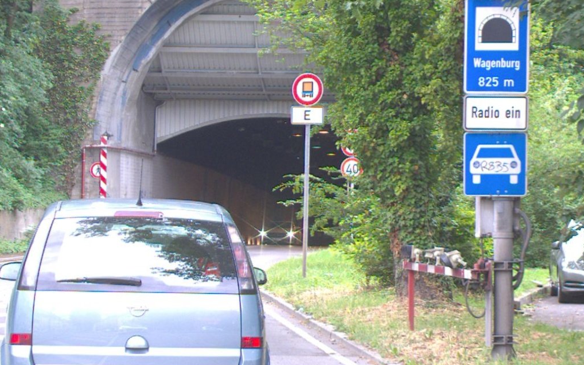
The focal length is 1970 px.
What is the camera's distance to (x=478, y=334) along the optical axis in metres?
21.7

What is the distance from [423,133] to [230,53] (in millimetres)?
53319

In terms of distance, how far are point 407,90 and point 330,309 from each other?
11.5 ft

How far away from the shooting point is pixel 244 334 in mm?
11321

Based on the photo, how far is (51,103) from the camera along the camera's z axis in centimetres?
7205

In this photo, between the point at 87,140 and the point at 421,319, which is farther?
the point at 87,140

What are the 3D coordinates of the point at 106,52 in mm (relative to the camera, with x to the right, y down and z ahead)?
(-6877, -4808, 73167)

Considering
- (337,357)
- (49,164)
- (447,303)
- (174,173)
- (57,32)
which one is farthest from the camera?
(174,173)

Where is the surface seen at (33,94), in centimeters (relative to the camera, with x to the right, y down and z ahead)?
(-781, -264, 5946)

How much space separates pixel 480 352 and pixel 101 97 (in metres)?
54.5

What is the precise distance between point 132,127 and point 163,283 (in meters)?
64.4

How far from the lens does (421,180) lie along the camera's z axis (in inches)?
985

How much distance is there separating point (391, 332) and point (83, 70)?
5223 centimetres

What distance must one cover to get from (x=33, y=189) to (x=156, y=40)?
14.1 meters

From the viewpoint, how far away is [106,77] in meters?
73.2

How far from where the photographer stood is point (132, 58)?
73217mm

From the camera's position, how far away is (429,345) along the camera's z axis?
20816 mm

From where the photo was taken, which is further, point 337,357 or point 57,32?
point 57,32

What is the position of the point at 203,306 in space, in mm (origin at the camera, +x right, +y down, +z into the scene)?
(-506, 704, 11253)

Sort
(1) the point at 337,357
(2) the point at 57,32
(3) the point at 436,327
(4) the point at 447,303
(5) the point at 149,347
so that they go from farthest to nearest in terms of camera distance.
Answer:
(2) the point at 57,32, (4) the point at 447,303, (3) the point at 436,327, (1) the point at 337,357, (5) the point at 149,347

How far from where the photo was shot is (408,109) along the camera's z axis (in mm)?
24912

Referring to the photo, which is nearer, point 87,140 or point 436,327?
point 436,327

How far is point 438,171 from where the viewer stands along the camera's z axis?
2507cm
